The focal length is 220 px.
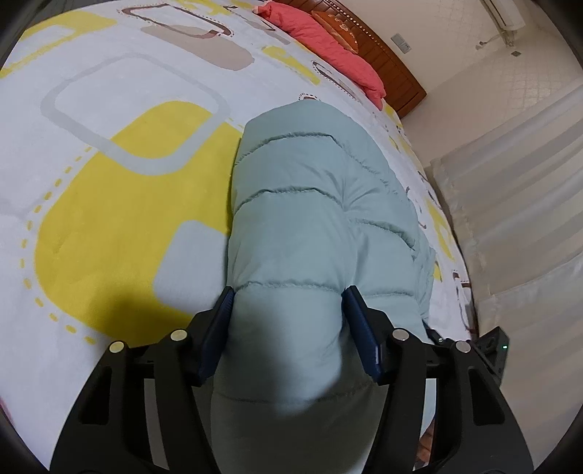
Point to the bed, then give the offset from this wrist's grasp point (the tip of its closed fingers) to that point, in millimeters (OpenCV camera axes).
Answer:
[120,204], offset (-106, -55, -21)

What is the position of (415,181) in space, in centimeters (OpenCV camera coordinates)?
(46.4, -20.6, 73.9)

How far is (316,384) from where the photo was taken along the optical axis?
7.8cm

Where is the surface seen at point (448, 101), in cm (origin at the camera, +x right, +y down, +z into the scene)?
(113.4, -97.1, 111.1)

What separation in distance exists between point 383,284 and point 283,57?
603 mm

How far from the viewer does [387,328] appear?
80 millimetres

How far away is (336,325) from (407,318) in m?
0.060

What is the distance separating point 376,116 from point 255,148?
3.036 ft

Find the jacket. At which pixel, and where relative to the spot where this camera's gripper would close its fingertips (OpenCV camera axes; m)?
[310, 204], offset (0.010, -0.052, -0.012)

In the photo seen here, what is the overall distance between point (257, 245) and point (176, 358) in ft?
0.209

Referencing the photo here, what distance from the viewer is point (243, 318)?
0.300 ft

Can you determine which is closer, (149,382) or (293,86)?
(149,382)

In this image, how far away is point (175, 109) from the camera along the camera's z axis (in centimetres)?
16.5

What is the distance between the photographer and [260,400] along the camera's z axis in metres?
0.073

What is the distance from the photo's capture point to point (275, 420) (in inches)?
2.74

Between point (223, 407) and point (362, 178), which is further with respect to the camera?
point (362, 178)

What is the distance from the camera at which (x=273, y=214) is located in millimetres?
115

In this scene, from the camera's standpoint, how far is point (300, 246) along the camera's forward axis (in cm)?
10.5

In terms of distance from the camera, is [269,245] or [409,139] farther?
[409,139]
